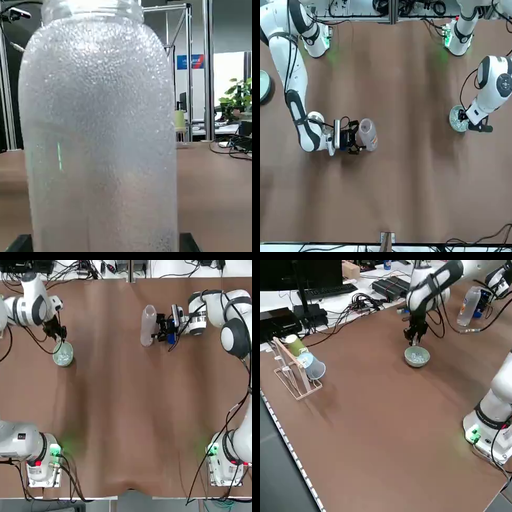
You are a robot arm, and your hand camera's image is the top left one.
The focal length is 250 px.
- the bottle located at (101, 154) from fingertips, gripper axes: Left: 1 mm; up: 56 mm; back: 31 mm
